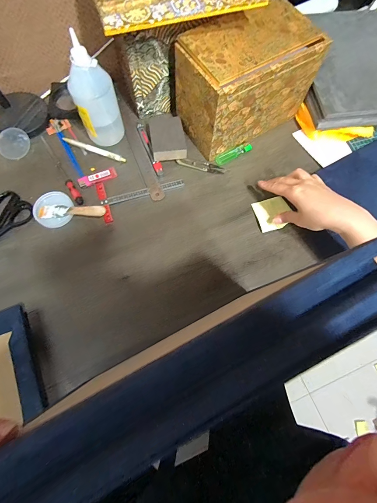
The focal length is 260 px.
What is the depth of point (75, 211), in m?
0.469
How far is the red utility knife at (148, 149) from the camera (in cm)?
55.3
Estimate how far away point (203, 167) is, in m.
0.543
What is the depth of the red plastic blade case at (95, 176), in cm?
52.5
